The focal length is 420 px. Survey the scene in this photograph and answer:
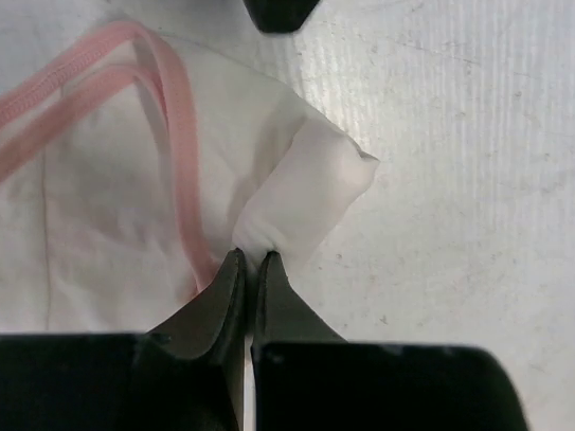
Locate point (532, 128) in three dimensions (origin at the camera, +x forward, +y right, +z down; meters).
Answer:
(0.180, 0.105, -0.037)

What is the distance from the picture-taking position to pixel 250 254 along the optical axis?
0.463ft

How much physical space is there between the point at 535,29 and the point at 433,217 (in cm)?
8.4

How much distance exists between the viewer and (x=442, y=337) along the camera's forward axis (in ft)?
0.687

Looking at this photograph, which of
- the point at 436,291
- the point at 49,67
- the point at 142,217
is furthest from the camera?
the point at 436,291

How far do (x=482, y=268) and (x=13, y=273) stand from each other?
20.0cm

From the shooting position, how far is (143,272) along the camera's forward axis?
6.26 inches

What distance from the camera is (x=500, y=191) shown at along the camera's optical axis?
0.187 meters

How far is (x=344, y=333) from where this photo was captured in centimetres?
19.3

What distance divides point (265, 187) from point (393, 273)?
7.6cm

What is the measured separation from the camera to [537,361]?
9.21 inches

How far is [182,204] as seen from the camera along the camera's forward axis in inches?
5.97

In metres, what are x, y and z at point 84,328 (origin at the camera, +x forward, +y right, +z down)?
(0.161, -0.080, 0.045)

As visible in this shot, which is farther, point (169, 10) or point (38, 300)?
point (38, 300)

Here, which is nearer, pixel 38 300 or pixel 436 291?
pixel 38 300

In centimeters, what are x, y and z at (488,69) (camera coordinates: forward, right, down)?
(16.5, 7.9, -5.8)

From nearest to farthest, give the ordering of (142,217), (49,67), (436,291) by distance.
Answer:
(49,67), (142,217), (436,291)

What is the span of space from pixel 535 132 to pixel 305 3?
0.437 feet

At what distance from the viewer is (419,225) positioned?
0.183 m

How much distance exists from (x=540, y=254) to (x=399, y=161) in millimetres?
96

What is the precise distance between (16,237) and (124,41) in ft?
0.254

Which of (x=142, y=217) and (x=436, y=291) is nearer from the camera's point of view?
(x=142, y=217)

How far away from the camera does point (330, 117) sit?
6.15 inches
